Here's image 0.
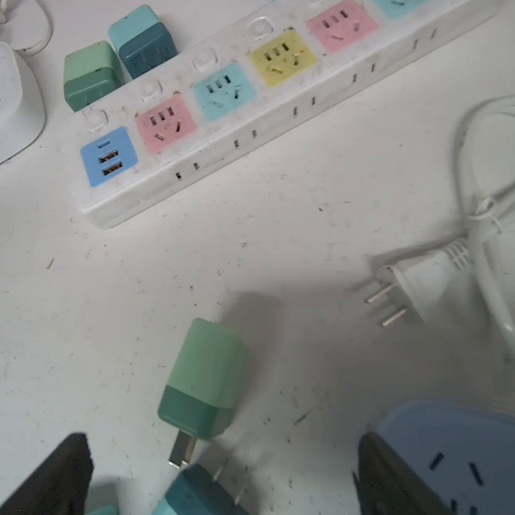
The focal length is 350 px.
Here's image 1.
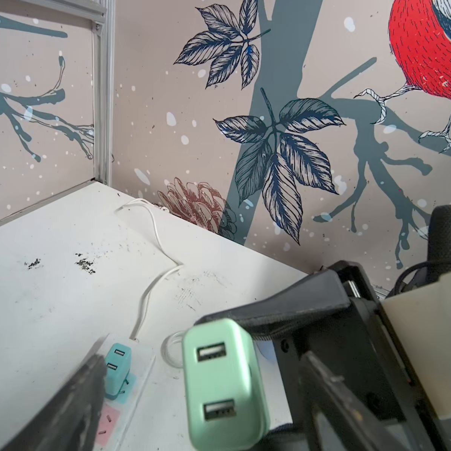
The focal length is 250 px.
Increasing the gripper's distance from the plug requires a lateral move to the right.
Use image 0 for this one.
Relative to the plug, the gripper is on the left.
